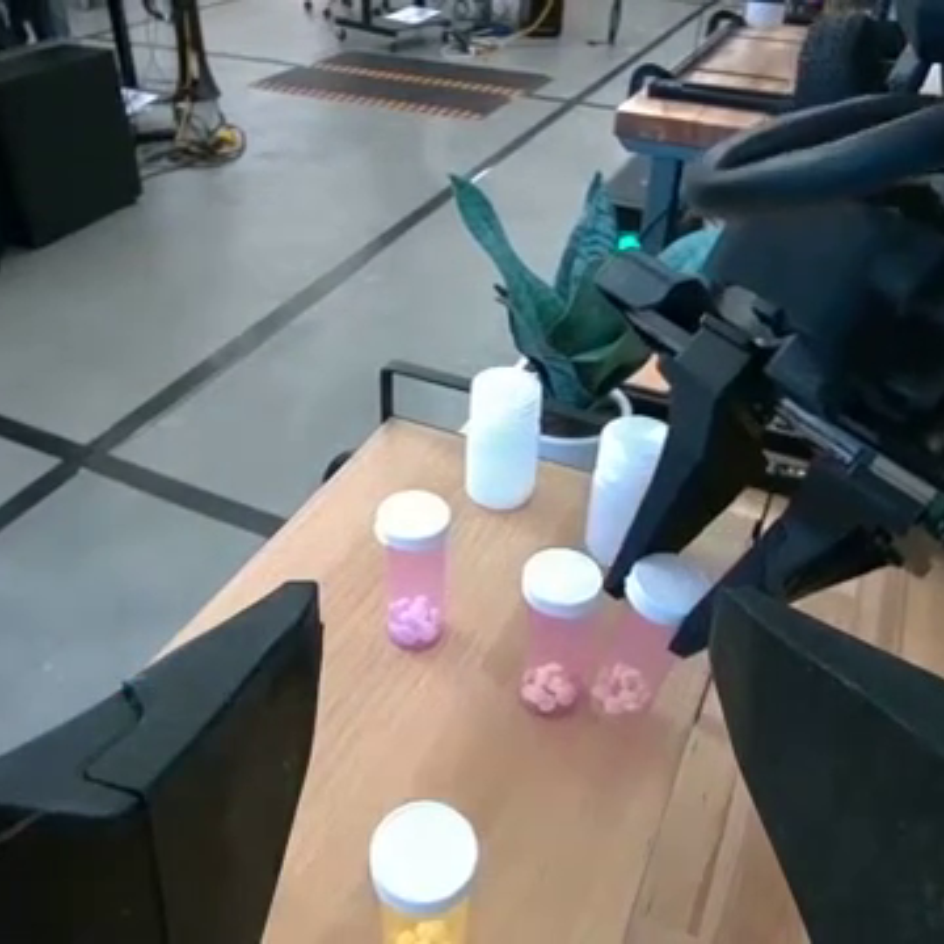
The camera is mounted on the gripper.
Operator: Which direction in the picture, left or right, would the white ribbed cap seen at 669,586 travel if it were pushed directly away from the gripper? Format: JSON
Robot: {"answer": "right"}
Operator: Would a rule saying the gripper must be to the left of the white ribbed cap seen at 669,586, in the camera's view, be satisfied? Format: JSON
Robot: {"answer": "yes"}
